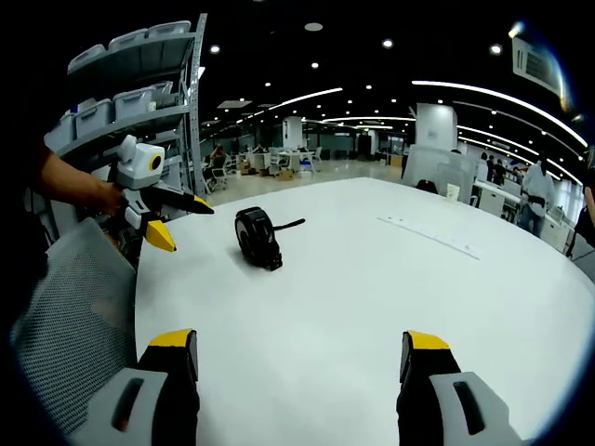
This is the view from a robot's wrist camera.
Q: Judging by depth only, is point x=367, y=247 nearer to the viewer than the tape measure at x=256, y=235?
A: no
Q: Which of point x=137, y=199 and point x=221, y=187 is at the front, depth-wise?
A: point x=137, y=199
Q: Is point x=255, y=338 more than 100 mm from where the picture was taken?
A: yes
